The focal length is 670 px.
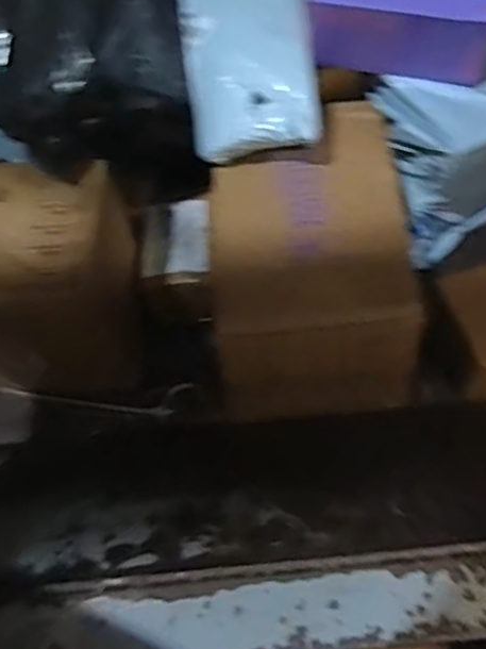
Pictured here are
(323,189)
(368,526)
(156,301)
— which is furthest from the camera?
(156,301)

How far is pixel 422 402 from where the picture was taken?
703mm

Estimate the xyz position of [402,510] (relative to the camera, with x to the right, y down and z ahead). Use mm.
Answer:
(139, 156, 578)

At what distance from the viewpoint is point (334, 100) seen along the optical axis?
0.68m

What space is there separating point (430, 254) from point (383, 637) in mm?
423

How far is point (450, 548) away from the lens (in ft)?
1.78

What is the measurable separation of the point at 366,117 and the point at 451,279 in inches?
7.49

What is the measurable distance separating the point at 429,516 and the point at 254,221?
0.30 m

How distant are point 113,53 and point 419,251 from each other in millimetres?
400

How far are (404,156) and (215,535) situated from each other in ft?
1.36

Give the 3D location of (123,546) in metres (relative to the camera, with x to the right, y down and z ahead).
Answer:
(-0.094, 0.180, 0.592)

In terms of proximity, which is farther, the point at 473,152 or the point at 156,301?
the point at 156,301

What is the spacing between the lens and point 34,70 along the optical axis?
54.5cm

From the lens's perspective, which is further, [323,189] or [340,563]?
[323,189]

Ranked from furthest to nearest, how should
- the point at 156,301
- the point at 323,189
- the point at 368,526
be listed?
the point at 156,301, the point at 323,189, the point at 368,526

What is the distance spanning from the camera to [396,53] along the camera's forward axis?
0.61m

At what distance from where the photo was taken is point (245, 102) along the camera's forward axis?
0.61m

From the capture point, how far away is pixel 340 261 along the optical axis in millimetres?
590

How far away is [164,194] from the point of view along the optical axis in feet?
2.71

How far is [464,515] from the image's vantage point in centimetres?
55.9

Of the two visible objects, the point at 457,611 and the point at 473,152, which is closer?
the point at 457,611

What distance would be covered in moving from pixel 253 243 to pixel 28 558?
1.051 feet

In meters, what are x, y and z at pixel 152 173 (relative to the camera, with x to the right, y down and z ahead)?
(-0.102, -0.179, 0.788)
